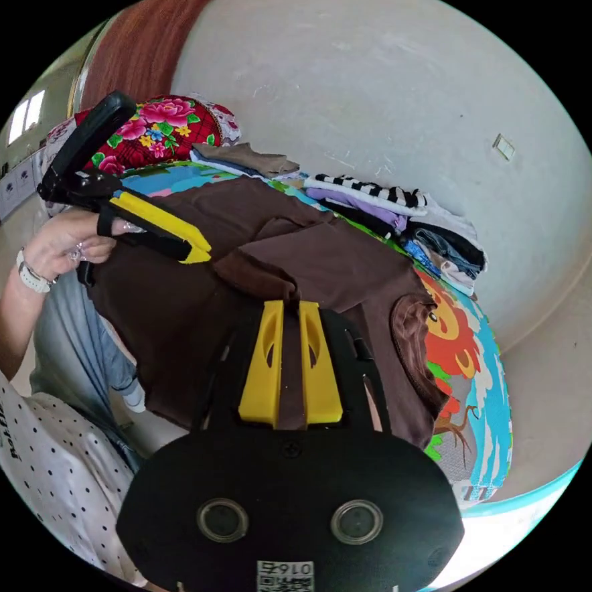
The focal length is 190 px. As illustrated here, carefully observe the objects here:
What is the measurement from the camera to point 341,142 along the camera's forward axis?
72.4 cm

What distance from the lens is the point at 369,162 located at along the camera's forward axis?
2.404 ft

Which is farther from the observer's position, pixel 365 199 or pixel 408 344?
pixel 365 199

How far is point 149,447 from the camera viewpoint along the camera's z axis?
0.406 meters

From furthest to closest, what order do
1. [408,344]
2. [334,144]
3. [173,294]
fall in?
[334,144]
[408,344]
[173,294]

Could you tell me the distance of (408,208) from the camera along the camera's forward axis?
550mm

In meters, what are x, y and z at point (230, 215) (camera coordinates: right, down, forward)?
(-0.140, -0.174, 0.368)

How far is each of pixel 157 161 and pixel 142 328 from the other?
736mm

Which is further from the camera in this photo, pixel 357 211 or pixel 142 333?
pixel 357 211

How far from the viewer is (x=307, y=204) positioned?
0.568 metres

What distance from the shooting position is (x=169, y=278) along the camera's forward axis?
0.757 ft

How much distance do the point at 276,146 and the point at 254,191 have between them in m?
0.615

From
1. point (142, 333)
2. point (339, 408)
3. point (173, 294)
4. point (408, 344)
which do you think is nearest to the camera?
point (339, 408)

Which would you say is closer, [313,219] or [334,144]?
[313,219]

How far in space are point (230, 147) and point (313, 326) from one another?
3.465ft

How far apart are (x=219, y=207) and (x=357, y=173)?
0.747m

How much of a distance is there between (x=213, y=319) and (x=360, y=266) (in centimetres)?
29.8

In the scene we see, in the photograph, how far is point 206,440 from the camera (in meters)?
0.042

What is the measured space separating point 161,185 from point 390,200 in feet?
2.434

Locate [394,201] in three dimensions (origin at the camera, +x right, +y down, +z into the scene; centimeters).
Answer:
(34.2, -32.8, 55.5)

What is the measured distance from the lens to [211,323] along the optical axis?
0.671 ft

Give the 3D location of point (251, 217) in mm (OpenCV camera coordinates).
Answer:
(-96, -171, 385)

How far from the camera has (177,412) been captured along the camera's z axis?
13.5 centimetres
